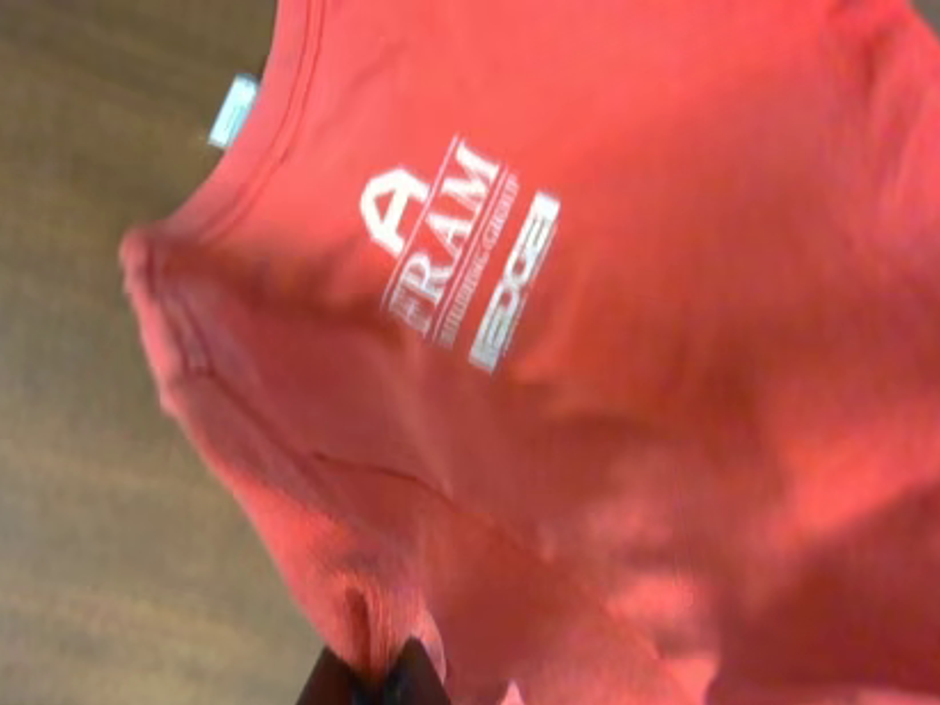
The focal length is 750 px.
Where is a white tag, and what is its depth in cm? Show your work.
Pixel: (245, 88)
Edges: (218, 148), (250, 77)
Size in the image = √((250 - 218)² + (148 - 77)²) = 78 px
Actual size ≈ 3.8 cm
Distance from the camera = focal length × actual size / size in the image = 750 × 3.8 / 78 = 36.5 cm
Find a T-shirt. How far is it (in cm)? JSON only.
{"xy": [620, 284], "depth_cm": 39.6}
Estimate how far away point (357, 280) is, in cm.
36.0
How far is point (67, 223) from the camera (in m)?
0.334
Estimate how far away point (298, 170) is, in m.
0.352
